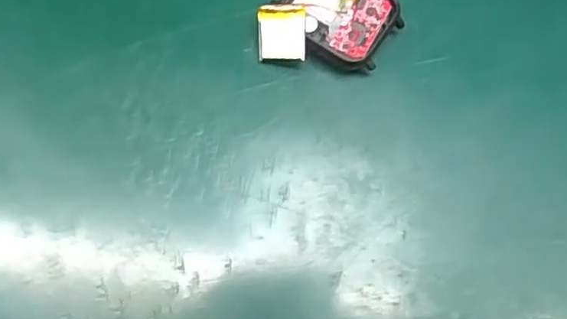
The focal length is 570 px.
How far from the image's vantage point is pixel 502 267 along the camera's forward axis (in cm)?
22.3

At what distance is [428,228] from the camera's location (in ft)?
0.739

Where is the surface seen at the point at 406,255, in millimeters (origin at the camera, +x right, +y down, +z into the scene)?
(47, 37, 222)

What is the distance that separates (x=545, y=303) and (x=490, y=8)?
0.412 ft

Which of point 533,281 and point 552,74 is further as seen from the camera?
point 552,74

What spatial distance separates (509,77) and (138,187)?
0.160 m

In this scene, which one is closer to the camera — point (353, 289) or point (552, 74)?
point (353, 289)

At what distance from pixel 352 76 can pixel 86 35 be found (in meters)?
0.112

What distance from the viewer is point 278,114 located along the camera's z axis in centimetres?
23.3

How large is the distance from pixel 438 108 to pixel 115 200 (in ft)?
0.441

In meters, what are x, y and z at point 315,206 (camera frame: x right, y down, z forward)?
(0.012, 0.018, 0.222)

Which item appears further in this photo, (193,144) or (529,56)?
(529,56)

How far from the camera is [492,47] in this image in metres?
0.252

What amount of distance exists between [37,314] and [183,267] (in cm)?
5.6

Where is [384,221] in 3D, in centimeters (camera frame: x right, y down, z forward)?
(3.9, 2.4, 22.4)

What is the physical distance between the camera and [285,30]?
0.226 metres

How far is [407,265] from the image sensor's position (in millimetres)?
220

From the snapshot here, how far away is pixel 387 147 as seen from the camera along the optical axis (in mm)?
232

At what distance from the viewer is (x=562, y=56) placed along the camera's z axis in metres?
0.252

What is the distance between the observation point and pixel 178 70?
23.1cm

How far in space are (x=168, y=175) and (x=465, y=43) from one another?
137 mm
